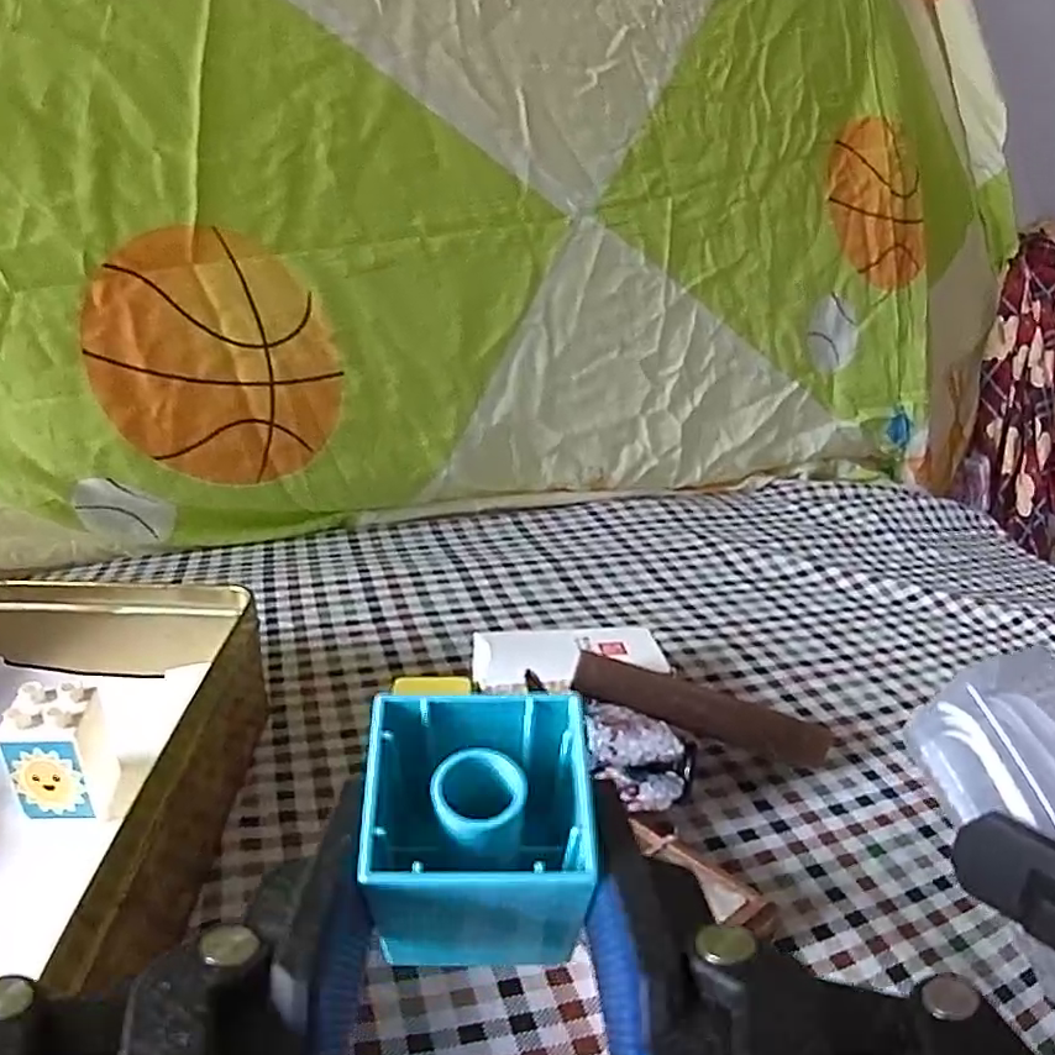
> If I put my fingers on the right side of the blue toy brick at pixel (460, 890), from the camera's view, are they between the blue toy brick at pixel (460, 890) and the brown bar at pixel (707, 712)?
Yes.
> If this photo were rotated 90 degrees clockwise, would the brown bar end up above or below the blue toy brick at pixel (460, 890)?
Below.
